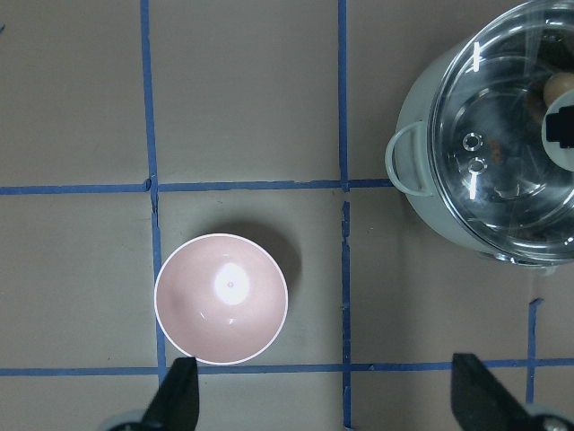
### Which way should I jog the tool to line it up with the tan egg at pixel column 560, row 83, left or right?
The answer is right.

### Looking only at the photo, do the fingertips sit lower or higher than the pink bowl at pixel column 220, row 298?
In the photo, the fingertips appear lower than the pink bowl at pixel column 220, row 298.

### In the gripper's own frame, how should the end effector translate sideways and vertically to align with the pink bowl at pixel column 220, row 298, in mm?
The gripper should go 103 millimeters to the left and 87 millimeters down.

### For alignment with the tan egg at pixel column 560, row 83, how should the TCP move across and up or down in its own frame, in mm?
Aligning the claw with the tan egg at pixel column 560, row 83 in the gripper's own frame takes 274 millimeters to the right and 167 millimeters up.

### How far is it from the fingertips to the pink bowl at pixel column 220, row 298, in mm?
382 millimeters in a straight line.

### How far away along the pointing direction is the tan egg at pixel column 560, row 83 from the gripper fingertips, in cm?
Something like 30.3 centimeters.

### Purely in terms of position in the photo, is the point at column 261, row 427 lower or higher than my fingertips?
In the photo, the point at column 261, row 427 appears lower than the fingertips.

